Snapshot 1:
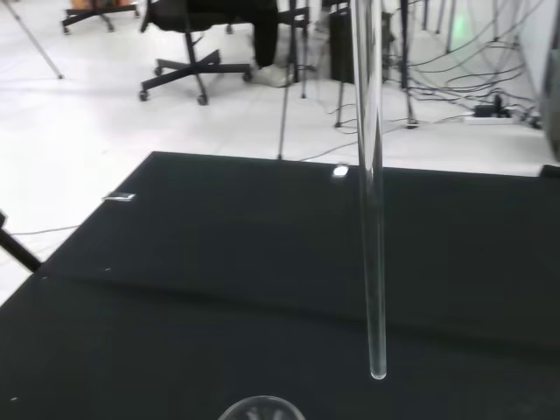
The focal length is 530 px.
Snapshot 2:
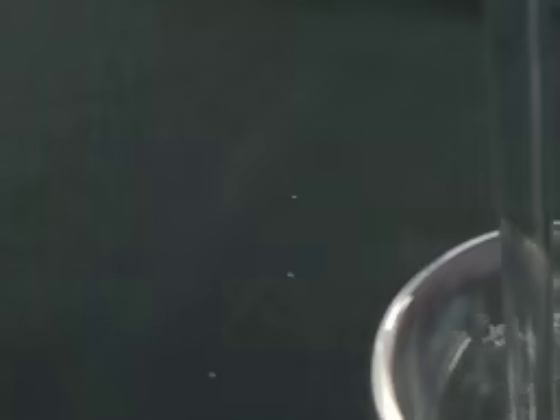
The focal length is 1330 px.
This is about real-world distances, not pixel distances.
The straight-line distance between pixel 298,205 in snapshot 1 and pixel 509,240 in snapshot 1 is 283 millimetres.
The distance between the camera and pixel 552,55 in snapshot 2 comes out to 432 millimetres.
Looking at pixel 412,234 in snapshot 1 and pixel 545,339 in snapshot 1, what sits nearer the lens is pixel 545,339 in snapshot 1.
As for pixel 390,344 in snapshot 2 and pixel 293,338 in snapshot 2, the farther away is pixel 293,338 in snapshot 2.
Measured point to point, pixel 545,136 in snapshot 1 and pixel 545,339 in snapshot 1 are 1988 millimetres apart.
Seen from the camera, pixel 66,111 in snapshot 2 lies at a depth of 449 millimetres.
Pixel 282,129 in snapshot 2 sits 426 millimetres from the camera.
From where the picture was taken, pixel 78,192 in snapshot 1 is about 2183 millimetres away.
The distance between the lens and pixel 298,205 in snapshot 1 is 778 millimetres.
